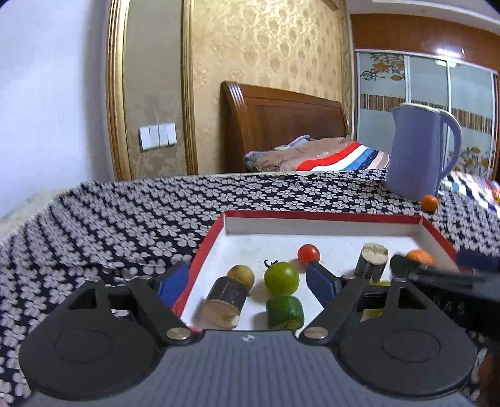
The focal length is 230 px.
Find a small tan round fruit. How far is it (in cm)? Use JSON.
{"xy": [241, 274], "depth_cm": 21.8}
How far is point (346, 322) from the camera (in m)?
0.064
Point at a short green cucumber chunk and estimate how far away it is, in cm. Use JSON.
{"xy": [285, 311], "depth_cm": 17.6}
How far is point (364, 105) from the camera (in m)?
3.063
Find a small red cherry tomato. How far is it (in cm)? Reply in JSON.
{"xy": [308, 254], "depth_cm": 25.9}
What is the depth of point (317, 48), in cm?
185.9
